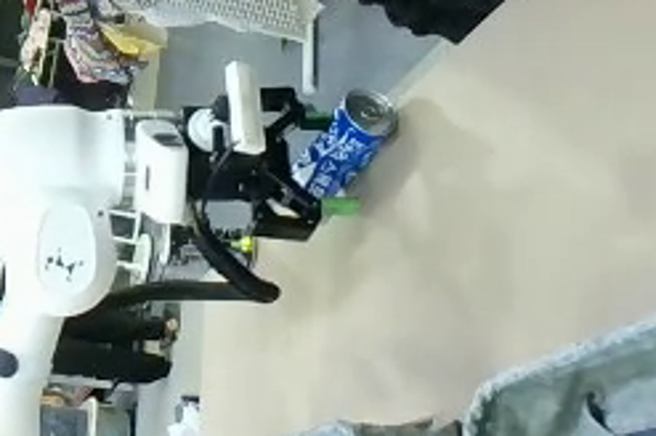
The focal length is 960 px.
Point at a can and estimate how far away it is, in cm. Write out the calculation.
Position in the image: (365, 115)
Opposite edges: (309, 192), (381, 97)
Size in pixels = sqrt((381 - 309)^2 + (192 - 97)^2) = 119 px
Real size ≈ 11.0 cm
Depth = focal length * real size / size in pixels = 960 * 11.0 / 119 = 88.7 cm
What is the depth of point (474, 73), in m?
0.74
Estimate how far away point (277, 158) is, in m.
0.85
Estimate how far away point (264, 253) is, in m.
1.14
